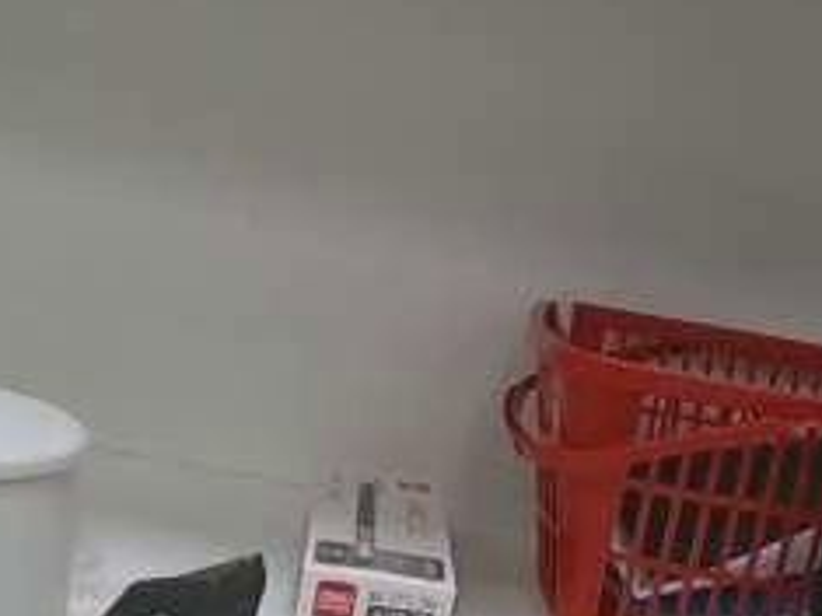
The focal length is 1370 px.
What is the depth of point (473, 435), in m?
0.679
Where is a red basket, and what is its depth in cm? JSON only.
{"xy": [687, 442], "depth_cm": 49.6}
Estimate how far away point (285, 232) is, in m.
0.668
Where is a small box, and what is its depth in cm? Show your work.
Position in the image: (376, 558)
Edge pixels: (307, 545), (453, 565)
Apparent size = √((453 - 307)² + (565 - 545)²) = 147 px
Actual size ≈ 5.6 cm
Depth = focal length × actual size / apparent size = 1370 × 5.6 / 147 = 52.2 cm
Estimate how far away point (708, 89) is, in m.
0.670
